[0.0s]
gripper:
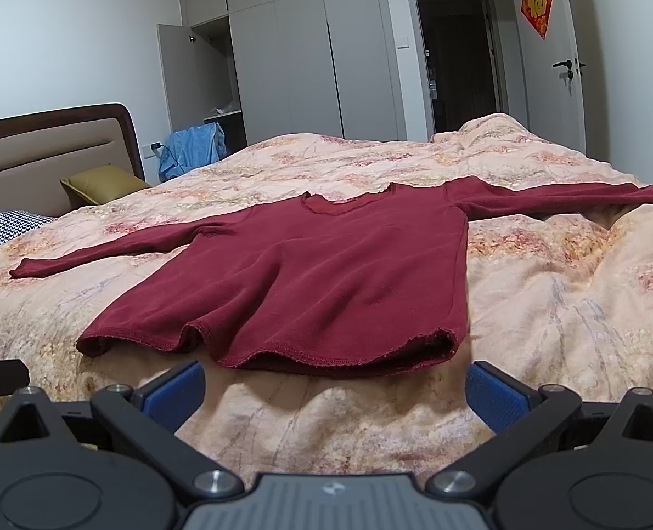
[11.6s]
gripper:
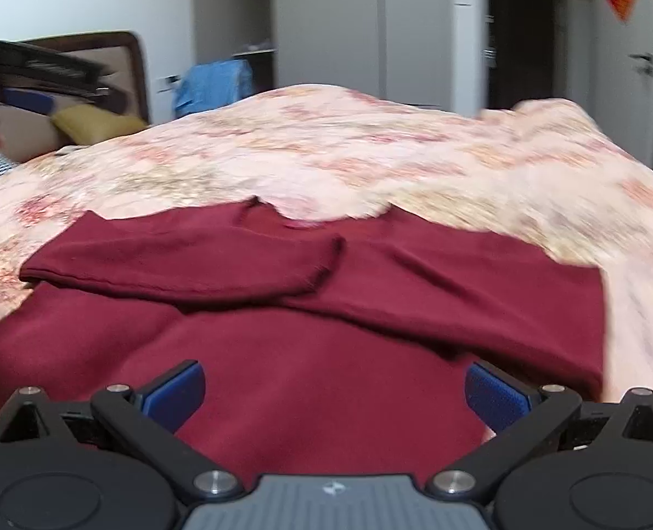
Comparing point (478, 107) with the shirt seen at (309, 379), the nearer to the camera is the shirt seen at (309, 379).
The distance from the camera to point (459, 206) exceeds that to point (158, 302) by 0.5 feet.
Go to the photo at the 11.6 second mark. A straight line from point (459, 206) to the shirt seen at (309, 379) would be 1.1 feet long.
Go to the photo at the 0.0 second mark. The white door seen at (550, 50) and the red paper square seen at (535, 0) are 1.3 feet apart.
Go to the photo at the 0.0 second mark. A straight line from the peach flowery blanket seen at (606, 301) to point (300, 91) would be 10.2 feet long.
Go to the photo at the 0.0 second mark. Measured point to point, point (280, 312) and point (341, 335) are 0.2 feet apart.
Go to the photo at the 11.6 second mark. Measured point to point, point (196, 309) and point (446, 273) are 0.6 feet apart.
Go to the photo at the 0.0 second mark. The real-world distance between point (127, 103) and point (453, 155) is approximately 8.0 feet.
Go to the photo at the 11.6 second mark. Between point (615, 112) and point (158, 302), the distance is 8.3 feet.
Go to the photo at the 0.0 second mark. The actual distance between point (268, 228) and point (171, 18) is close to 10.8 feet.
